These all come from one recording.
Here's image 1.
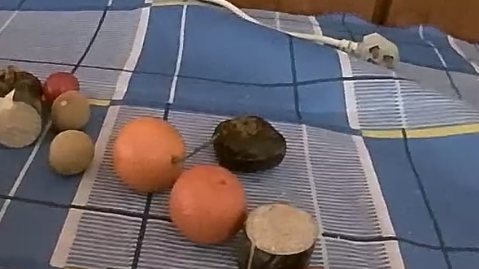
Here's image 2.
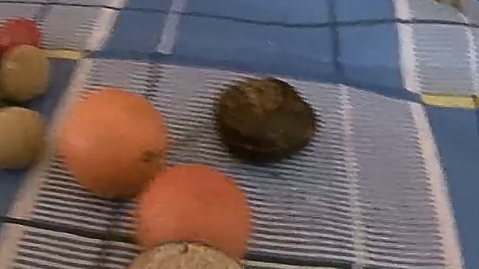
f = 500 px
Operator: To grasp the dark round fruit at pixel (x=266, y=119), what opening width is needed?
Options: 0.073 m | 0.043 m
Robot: 0.043 m
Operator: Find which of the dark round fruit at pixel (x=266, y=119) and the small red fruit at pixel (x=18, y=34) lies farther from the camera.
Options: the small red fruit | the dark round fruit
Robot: the small red fruit
